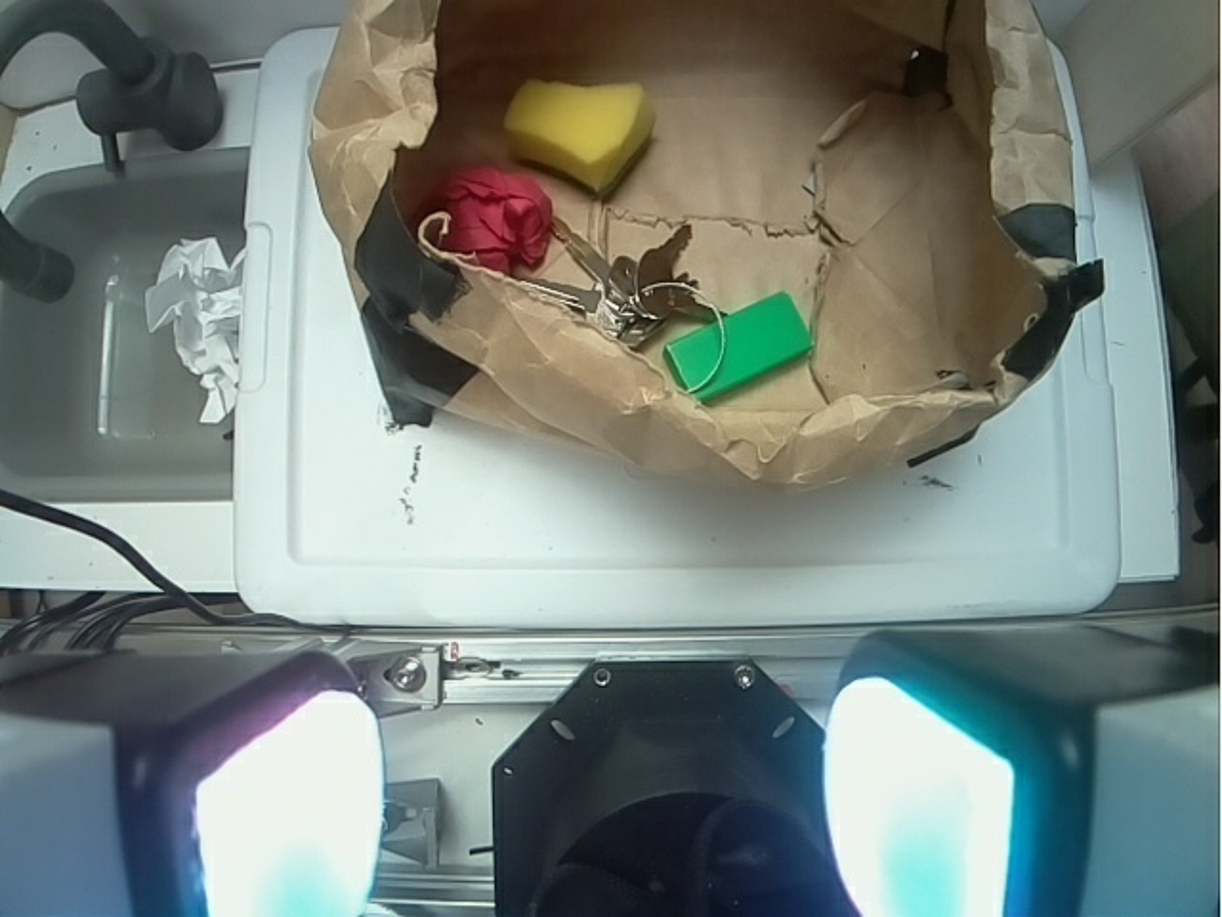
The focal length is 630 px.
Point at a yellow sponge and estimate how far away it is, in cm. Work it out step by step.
Position in the image: (583, 132)
Endpoints: (517, 93), (638, 149)
Size in the image = √((638 - 517)² + (149 - 93)²) = 133 px
Actual size ≈ 5.9 cm
Distance = focal length × actual size / size in the image = 630 × 5.9 / 133 = 27.9 cm
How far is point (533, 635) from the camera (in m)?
0.285
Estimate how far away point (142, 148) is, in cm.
32.4
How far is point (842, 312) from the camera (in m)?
0.290
